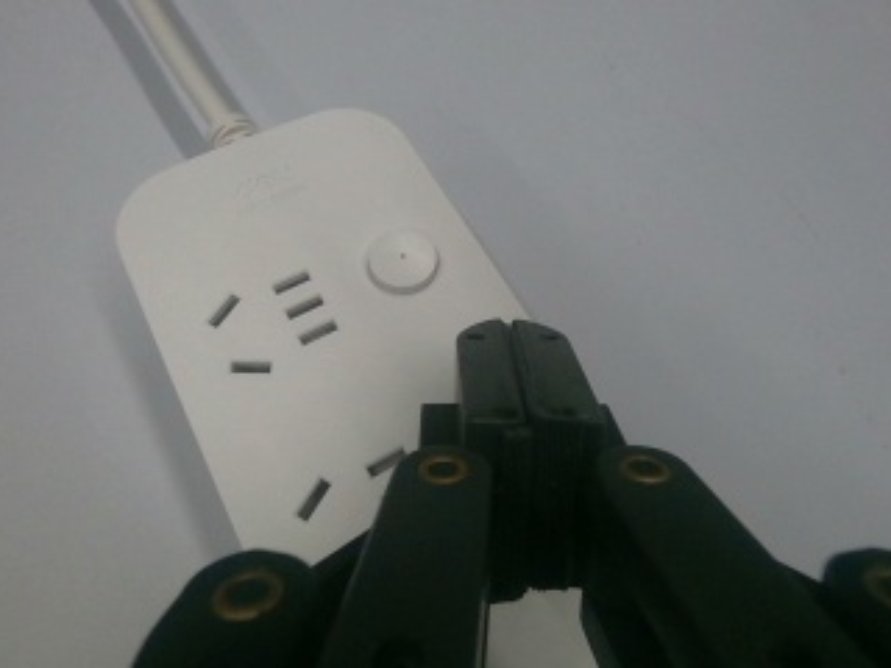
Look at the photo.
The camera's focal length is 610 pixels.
Query: The round button less wide than 3 cm?
Result: Yes
Query: Any idea how far the white power strip at <313, 271> is from the round button at <405, 254>? Measure in centimetres.
Result: 1.9 cm
Query: I'd like the distance from the camera to the white power strip. Measure in centimetres.
Result: It's roughly 12.6 cm from the lens.
Query: Estimate the camera's range to the round button. Measure in centimetres.
Result: 12.7 cm.
